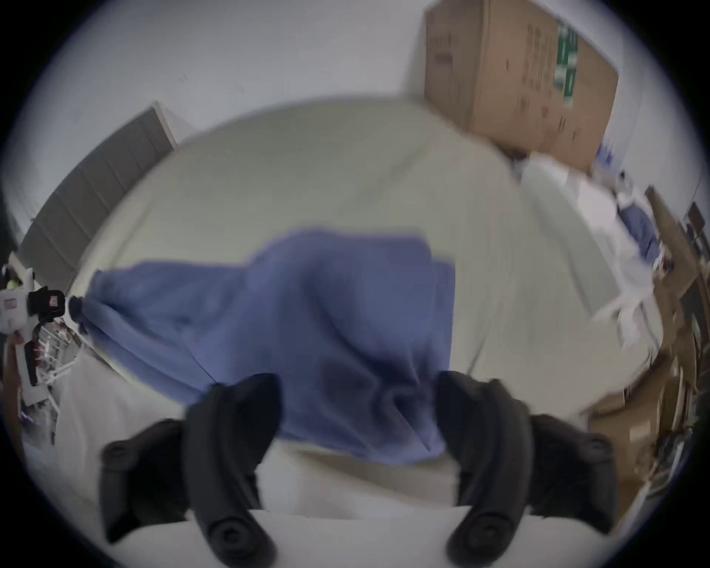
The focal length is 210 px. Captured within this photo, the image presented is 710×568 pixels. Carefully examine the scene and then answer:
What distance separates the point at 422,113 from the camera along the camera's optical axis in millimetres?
554

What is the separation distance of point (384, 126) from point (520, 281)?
1.620 ft

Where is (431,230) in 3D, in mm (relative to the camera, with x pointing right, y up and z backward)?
(93, 65, -239)

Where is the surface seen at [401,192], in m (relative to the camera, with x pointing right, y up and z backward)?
(0.067, 0.132, -0.279)

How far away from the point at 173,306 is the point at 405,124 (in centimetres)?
64.9

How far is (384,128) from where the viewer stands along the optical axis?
435 millimetres

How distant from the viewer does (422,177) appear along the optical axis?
302 millimetres

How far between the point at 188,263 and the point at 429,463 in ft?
1.153

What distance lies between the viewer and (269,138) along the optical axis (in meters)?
0.458

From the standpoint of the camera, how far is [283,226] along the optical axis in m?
0.254

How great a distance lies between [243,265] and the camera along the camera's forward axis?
209 millimetres

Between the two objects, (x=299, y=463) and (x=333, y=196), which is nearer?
(x=299, y=463)

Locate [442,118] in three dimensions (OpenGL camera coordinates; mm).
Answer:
(295, 560, -524)

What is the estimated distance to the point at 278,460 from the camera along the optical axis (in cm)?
12.4

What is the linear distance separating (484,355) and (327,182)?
0.307 m

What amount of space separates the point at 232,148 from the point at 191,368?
23.93 inches

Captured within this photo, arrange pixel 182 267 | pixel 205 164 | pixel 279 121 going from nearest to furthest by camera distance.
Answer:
pixel 182 267 → pixel 205 164 → pixel 279 121

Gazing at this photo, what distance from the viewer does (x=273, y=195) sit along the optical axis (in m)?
0.293

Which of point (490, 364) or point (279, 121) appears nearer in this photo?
point (490, 364)

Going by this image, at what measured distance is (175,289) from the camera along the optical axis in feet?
0.648

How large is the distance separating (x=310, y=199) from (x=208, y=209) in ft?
0.638

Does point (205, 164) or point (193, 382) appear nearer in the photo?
point (193, 382)

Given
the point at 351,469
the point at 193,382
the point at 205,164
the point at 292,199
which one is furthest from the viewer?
the point at 205,164
